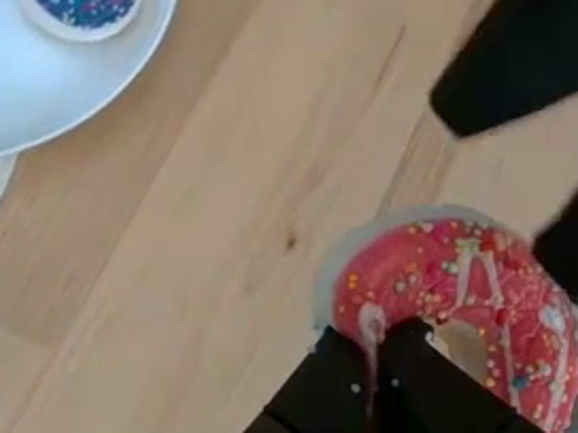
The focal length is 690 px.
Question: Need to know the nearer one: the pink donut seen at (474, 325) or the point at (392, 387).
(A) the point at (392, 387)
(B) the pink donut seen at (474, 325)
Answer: (A) the point at (392, 387)

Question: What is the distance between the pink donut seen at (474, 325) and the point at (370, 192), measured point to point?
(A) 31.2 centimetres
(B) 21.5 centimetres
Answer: (B) 21.5 centimetres

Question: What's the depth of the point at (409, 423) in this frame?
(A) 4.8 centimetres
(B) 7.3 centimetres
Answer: (B) 7.3 centimetres

